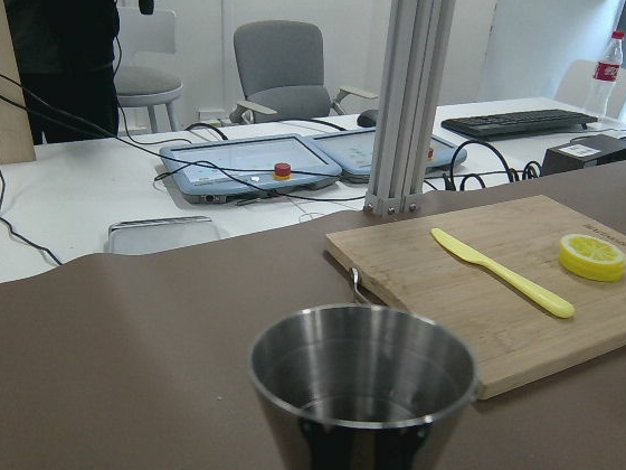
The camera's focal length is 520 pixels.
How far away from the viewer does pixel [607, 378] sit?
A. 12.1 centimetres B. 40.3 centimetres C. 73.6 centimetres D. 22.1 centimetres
B
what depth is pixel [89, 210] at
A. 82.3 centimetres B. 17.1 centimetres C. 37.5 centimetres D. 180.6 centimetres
A
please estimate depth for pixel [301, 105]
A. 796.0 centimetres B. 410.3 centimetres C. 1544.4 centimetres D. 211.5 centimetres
D
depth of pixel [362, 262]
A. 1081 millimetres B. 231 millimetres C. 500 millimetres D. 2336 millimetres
C
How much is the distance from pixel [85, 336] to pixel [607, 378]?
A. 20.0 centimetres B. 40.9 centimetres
B
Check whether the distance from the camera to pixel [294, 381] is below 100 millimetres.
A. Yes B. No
B
